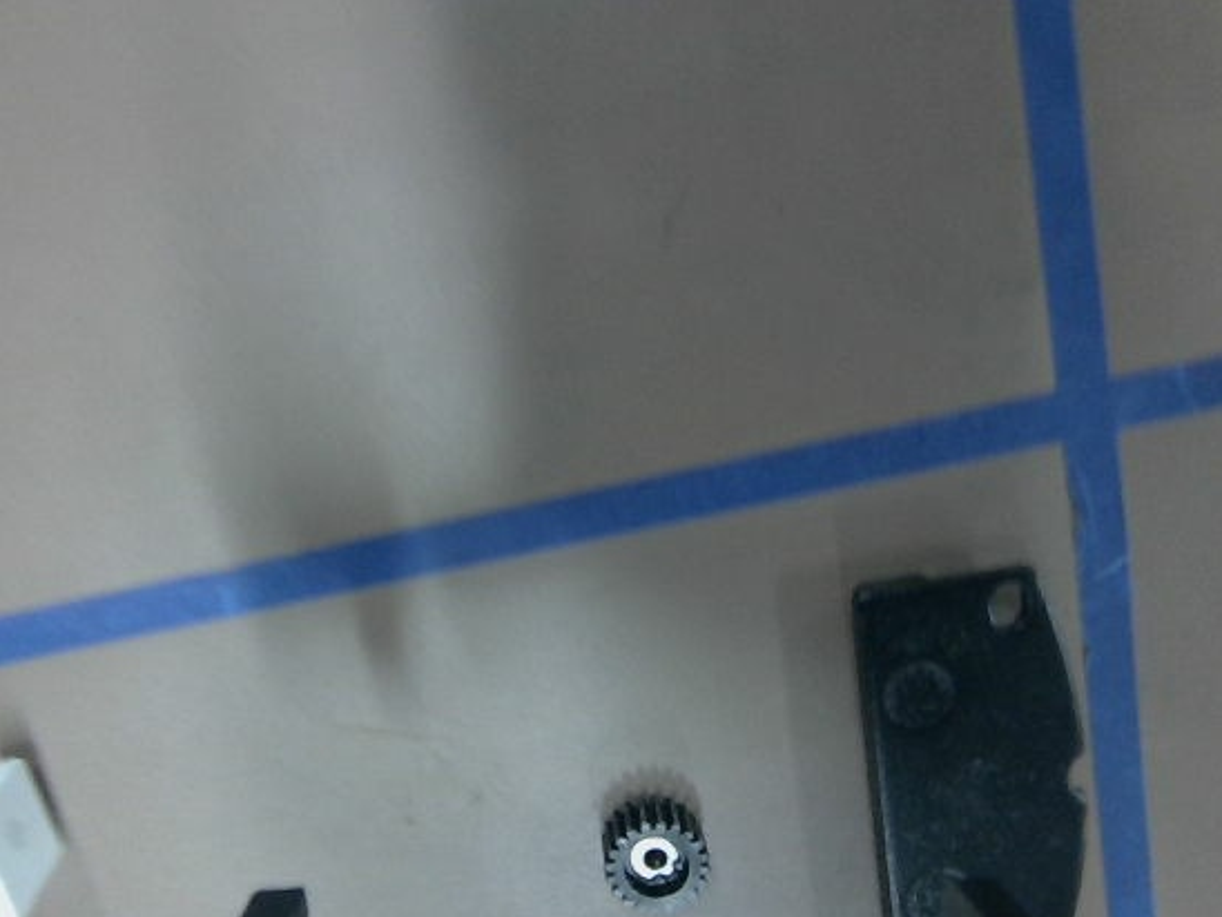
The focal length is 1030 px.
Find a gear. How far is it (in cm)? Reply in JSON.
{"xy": [654, 844], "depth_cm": 22.0}
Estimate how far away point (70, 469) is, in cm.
20.7
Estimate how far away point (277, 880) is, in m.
0.229
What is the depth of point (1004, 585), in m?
0.202
